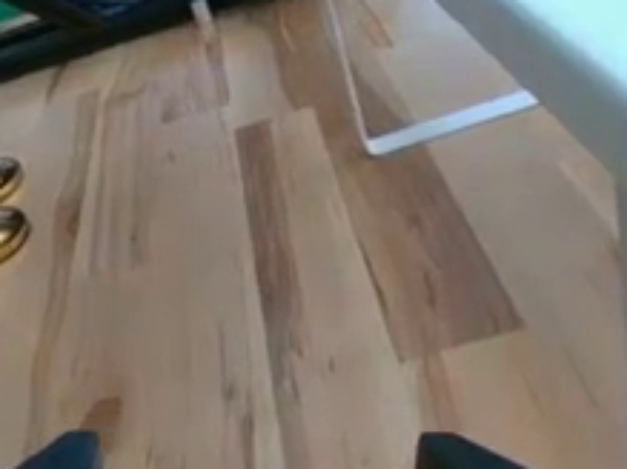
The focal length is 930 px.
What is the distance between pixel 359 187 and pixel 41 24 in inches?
16.46

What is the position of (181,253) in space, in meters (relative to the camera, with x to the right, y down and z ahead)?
(-0.061, 0.009, 0.424)

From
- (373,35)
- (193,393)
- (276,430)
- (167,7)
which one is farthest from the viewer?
(167,7)

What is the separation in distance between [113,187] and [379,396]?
245 millimetres

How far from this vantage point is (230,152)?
0.498 m

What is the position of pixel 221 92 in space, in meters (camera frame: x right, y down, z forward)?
(-0.057, -0.086, 0.572)

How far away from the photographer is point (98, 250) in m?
0.447

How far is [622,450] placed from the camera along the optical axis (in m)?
0.269

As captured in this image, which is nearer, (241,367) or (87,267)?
(241,367)

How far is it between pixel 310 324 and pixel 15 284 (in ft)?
0.545

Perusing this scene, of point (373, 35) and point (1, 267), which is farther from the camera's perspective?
point (373, 35)

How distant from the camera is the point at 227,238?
0.423 meters

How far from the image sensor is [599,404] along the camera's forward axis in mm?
286

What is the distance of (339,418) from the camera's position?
1.007ft

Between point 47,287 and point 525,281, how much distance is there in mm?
219

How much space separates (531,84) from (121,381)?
0.805 ft

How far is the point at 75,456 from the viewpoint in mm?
93

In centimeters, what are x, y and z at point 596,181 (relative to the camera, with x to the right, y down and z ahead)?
(11.0, -2.0, 38.9)

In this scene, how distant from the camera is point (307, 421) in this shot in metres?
0.309

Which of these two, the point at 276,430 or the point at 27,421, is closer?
the point at 276,430

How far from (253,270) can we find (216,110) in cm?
18.2

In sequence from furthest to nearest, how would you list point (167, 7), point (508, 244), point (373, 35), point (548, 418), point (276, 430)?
point (167, 7) > point (373, 35) > point (508, 244) > point (276, 430) > point (548, 418)

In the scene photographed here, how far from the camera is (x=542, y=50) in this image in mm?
139
